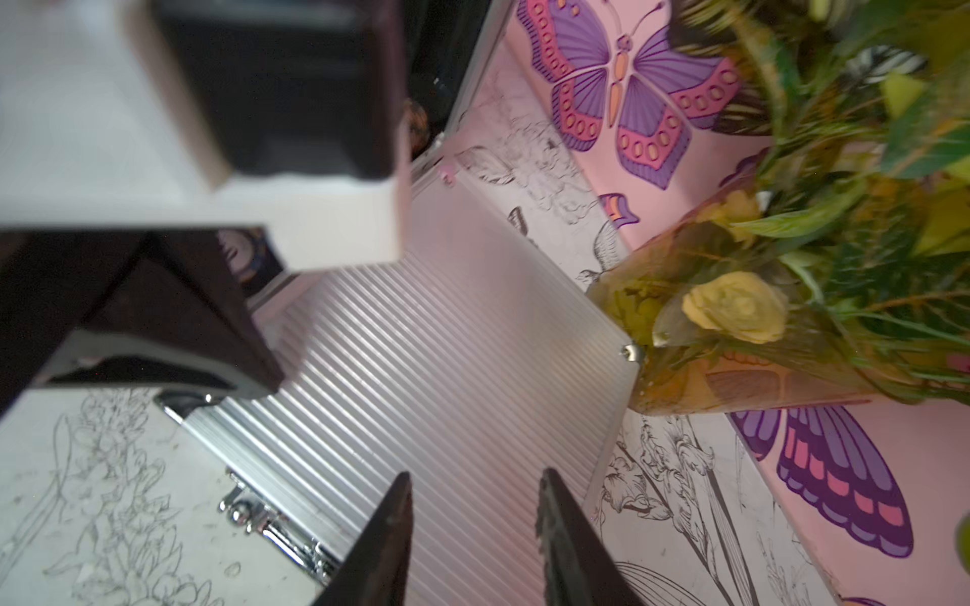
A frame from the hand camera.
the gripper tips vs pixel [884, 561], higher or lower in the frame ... Higher.
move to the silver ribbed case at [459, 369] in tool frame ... 0.01m to the left, then 0.04m down, then 0.10m forward.
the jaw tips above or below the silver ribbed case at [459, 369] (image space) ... Below.
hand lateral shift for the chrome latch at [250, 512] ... 0.12m to the left.
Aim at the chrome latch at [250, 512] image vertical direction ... Down.
